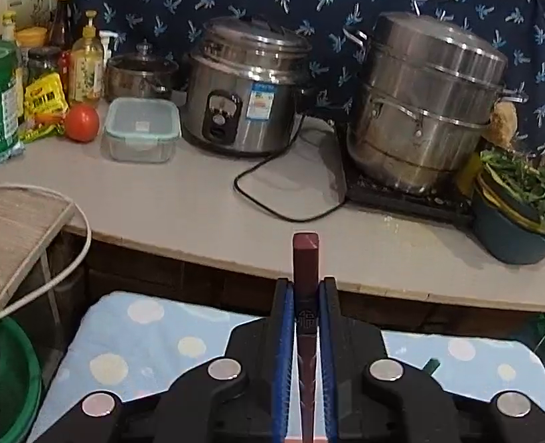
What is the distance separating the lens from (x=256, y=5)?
0.918 meters

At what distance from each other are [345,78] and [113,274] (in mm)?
751

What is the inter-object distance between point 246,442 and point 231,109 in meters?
0.743

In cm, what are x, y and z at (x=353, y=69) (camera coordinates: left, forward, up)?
(-21.0, 101.5, 39.7)

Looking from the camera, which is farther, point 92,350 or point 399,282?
point 399,282

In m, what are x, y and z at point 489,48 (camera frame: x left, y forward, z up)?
(-0.396, 0.629, 0.312)

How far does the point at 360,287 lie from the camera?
60.3cm

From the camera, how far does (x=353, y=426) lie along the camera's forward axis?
7.0cm

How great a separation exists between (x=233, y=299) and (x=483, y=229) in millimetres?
502

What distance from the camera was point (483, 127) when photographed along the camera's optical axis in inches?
28.06

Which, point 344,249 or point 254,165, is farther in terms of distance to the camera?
point 254,165

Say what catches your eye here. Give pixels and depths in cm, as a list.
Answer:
- dark red chopstick (306, 270): 11.5 cm
- spotted tablecloth (144, 350): 47.2 cm

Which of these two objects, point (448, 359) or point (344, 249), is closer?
point (448, 359)

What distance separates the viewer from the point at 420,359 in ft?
1.730

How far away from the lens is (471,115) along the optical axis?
0.675m

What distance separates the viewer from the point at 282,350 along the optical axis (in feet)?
0.306

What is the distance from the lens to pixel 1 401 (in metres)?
0.560

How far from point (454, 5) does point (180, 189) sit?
2.651 ft
